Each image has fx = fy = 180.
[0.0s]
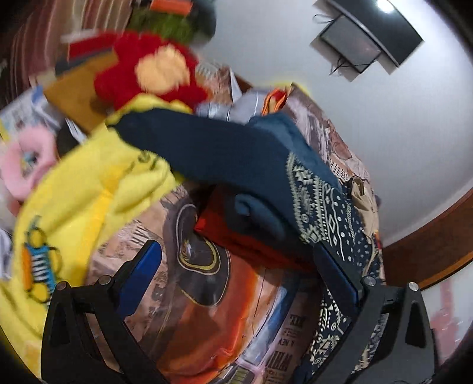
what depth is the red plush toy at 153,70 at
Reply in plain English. The red plush toy at 153,70 has a depth from the camera of 287 mm.
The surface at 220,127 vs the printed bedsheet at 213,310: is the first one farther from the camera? Yes.
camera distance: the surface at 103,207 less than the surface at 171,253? Yes.
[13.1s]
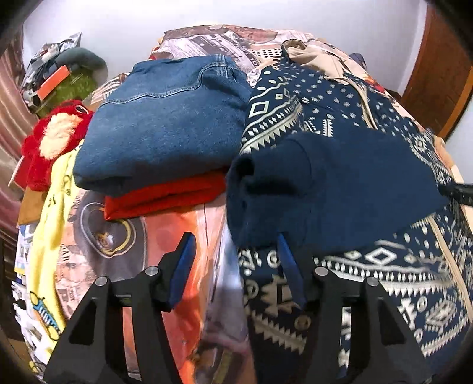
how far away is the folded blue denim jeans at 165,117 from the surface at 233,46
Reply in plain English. Measured point to point, the surface at 233,46 and the folded blue denim jeans at 165,117 are 442 mm apart.
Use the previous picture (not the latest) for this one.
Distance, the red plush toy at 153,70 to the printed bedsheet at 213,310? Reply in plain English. The direct distance between the red plush toy at 153,70 and the printed bedsheet at 213,310 works out to 427 mm.
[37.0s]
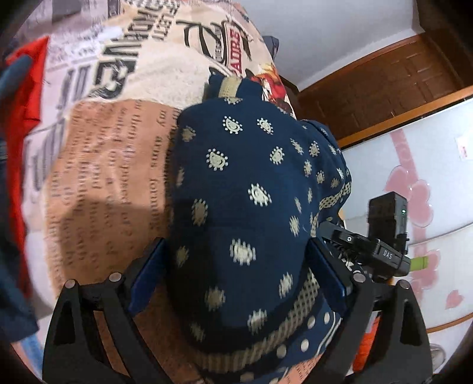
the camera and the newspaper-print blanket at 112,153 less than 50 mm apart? No.
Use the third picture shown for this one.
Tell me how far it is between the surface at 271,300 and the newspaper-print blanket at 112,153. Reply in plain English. Measured in 3D, the distance from the surface at 271,300 to the newspaper-print blanket at 112,153 is 131 mm.
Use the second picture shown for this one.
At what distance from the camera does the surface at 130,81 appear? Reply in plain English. The z-distance from the camera to the surface at 130,81 is 224 mm.
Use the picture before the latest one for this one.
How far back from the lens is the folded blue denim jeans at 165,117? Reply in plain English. The z-distance from the camera to the folded blue denim jeans at 165,117 is 160 mm.
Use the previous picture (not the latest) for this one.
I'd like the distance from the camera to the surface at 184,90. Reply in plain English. Looking through the camera, the surface at 184,90 is about 205 mm away.
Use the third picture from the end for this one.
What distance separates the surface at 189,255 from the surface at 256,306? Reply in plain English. The surface at 189,255 and the surface at 256,306 sit about 122 mm from each other.
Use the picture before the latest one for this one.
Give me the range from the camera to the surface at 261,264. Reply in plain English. The range from the camera to the surface at 261,264 is 114 mm.
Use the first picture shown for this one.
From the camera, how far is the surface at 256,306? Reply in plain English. Along the camera's viewing axis, the surface at 256,306 is 221 mm out.
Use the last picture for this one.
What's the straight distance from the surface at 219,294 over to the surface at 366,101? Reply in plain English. The surface at 366,101 lies at a distance from the surface at 219,294 of about 1931 mm.
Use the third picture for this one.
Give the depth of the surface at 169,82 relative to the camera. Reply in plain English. In camera coordinates, the surface at 169,82 has a depth of 136 mm.
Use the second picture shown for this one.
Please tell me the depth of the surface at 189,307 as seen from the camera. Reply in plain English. The surface at 189,307 lies at roughly 147 mm from the camera.
